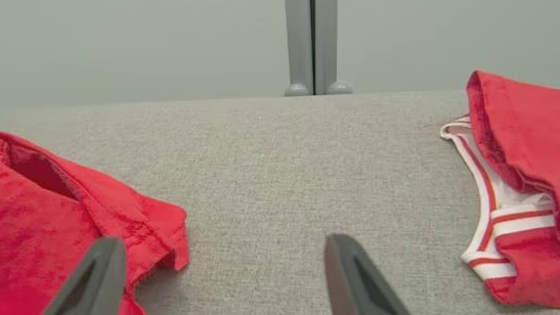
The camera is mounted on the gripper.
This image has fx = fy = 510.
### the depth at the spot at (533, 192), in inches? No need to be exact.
12

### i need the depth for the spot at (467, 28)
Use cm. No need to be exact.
79

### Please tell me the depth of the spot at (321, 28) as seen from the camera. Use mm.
805

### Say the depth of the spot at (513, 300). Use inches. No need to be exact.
9

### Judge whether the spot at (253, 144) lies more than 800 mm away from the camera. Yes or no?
no

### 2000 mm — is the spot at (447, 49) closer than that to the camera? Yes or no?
yes

